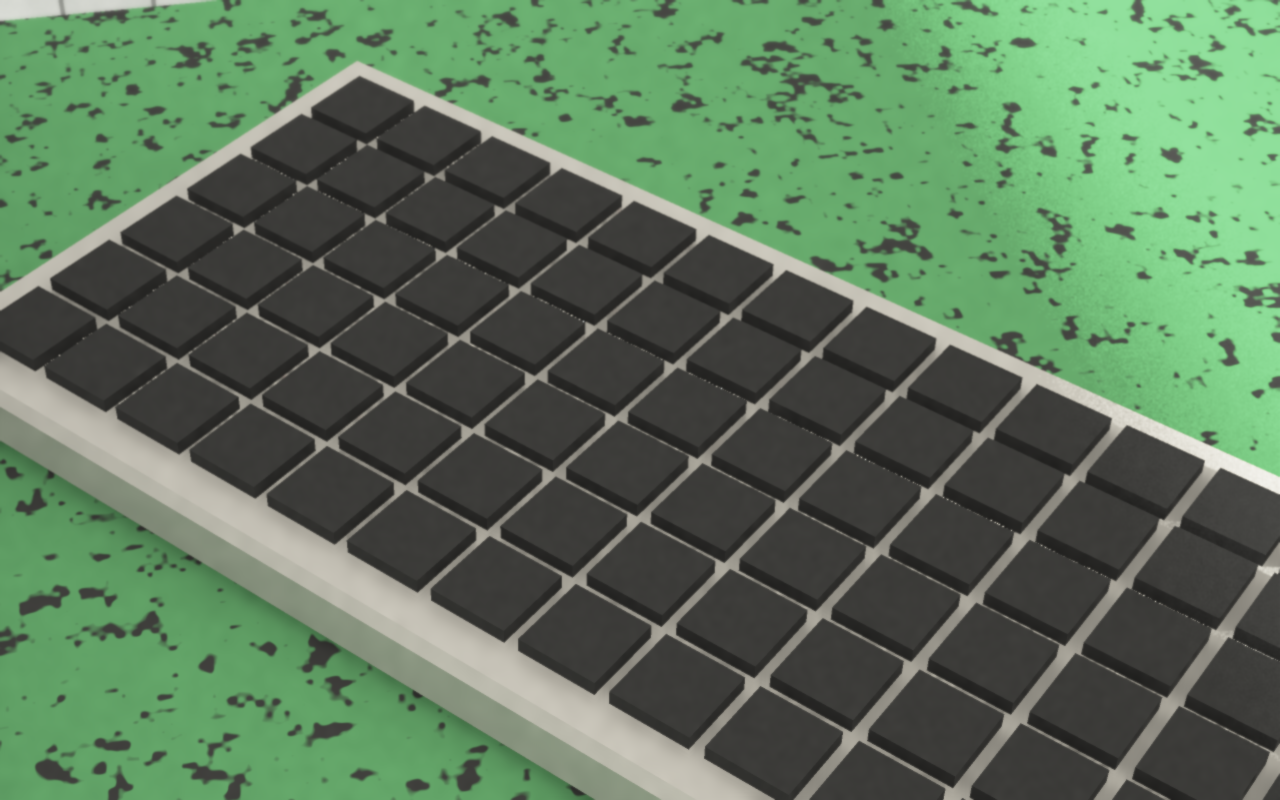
[INFO] the spot at pixel (429, 351) range from camera: 42.4 centimetres
[INFO] sensor-to-keyboard at pixel (648, 479) distance: 39.7 centimetres
[INFO] depth to the spot at pixel (779, 587): 38.1 centimetres
[INFO] the spot at pixel (413, 43) depth beyond the spot at pixel (426, 672): 16.2 centimetres
[INFO] the spot at pixel (742, 102) depth value: 51.9 centimetres
[INFO] range to the spot at pixel (1202, 538): 39.0 centimetres
[INFO] direct distance the spot at pixel (429, 351)–the keyboard at pixel (648, 479): 5.5 centimetres
